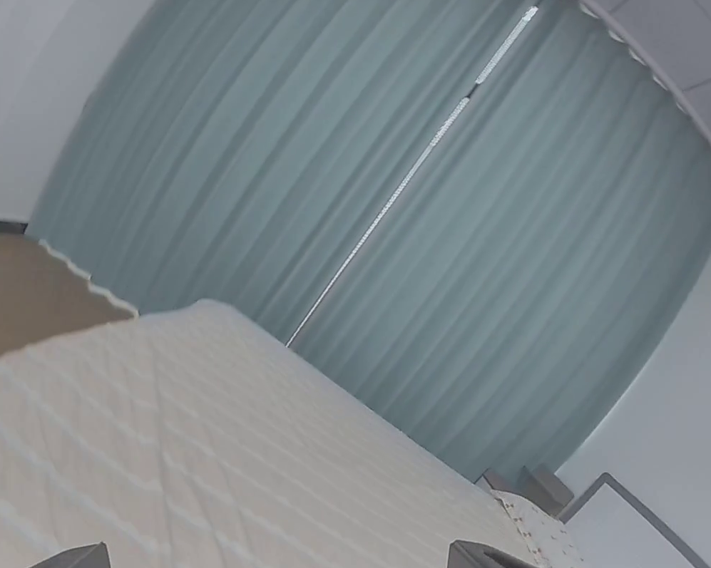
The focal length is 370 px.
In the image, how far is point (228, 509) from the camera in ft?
1.380

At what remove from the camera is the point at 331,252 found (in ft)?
5.809

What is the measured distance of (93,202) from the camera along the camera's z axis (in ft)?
5.488

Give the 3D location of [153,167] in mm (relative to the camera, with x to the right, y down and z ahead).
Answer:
(-971, -630, 1688)

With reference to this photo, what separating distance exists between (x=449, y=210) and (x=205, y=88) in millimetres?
1308

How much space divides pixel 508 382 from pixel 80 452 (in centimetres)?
192.9

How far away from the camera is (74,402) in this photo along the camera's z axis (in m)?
0.386

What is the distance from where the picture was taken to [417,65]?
175.8cm

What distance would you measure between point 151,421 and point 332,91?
1.700 metres

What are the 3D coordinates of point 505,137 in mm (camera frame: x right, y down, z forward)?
(738, -725, 1801)

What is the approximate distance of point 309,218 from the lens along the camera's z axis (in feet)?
5.764

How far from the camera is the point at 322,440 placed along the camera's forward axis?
0.864 m

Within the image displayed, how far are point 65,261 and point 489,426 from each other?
2.504m

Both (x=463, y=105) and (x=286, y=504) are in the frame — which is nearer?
(x=286, y=504)

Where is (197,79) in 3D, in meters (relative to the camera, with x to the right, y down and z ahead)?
(-0.724, -1.058, 1.682)

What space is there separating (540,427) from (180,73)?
2.641 m

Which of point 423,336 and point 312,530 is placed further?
point 423,336

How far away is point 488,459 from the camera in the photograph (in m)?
1.888

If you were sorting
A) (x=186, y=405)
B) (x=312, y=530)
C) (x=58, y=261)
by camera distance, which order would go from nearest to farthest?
(x=312, y=530), (x=186, y=405), (x=58, y=261)

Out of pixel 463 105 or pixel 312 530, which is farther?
pixel 463 105

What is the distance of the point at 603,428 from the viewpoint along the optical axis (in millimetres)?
1870

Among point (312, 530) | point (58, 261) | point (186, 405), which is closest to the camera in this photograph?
point (312, 530)

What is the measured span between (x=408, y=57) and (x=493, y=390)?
1691 millimetres
